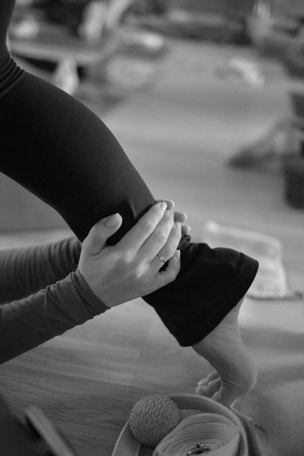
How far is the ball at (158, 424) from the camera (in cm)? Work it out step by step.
Endpoints: (171, 399), (134, 436)
Actual size ≈ 5.8 cm
Apparent size = √((171 - 134)² + (436 - 399)²) = 52 px
Focal length ≈ 670 px
Depth = focal length × actual size / apparent size = 670 × 5.8 / 52 = 74.7 cm
